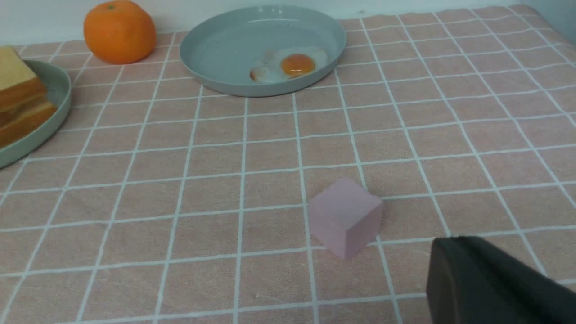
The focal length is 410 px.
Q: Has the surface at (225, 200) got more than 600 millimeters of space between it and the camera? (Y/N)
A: N
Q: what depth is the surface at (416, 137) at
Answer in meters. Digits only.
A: 0.354
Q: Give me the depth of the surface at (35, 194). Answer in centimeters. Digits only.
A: 33.0
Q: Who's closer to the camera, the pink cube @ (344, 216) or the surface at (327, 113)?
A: pink cube @ (344, 216)
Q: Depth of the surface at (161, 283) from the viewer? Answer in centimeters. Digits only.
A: 26.5
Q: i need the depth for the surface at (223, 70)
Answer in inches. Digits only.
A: 17.7
